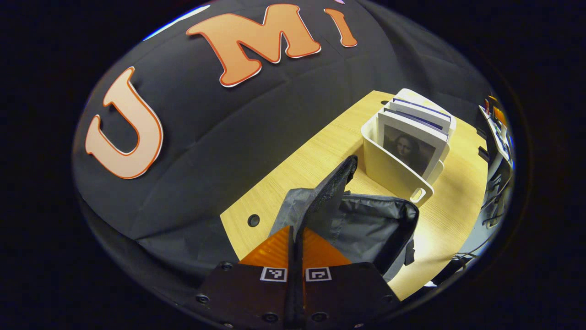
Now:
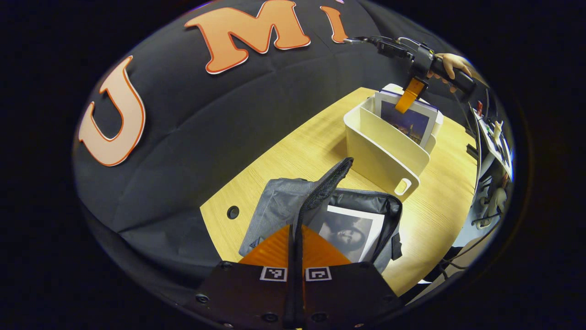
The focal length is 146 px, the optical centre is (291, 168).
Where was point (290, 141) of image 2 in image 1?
[308, 150]
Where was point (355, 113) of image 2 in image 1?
[370, 125]
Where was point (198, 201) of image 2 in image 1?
[217, 209]
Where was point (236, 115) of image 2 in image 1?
[254, 127]
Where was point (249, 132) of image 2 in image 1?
[267, 142]
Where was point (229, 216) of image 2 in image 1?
[249, 224]
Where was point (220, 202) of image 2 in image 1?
[240, 211]
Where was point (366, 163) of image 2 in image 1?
[382, 171]
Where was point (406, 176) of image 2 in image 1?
[420, 185]
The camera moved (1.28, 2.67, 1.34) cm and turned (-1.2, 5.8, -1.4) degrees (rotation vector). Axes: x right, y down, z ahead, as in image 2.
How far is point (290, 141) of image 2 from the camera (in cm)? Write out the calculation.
In image 1: (308, 150)
Lens distortion: small
With the camera's turn undone = (308, 150) rotated by (1.2, -5.8, 1.4) degrees = (294, 147)
Parallax in y = 147 - 141 = 6 px, too small to triangulate
Depth by eye: about 59.0 cm
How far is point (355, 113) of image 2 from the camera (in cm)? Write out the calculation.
In image 1: (370, 125)
Lens distortion: too large to triangulate
Depth by eye: about 33.4 cm
